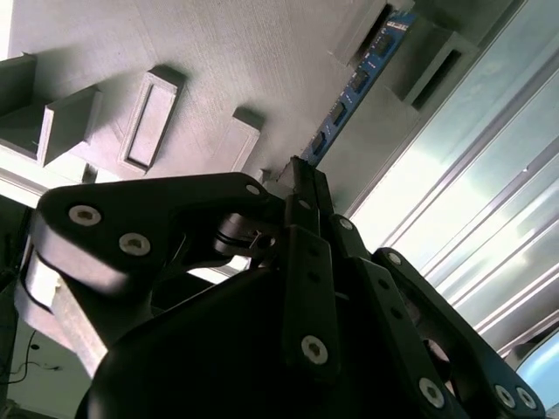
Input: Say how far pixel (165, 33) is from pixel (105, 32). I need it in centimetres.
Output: 3.1 centimetres
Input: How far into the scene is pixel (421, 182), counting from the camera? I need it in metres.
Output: 0.215 metres
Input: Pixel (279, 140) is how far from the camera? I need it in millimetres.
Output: 198 millimetres
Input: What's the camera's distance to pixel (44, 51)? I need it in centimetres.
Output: 17.7 centimetres
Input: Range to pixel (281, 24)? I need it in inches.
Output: 6.5 inches
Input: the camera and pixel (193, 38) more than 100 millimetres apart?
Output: Yes
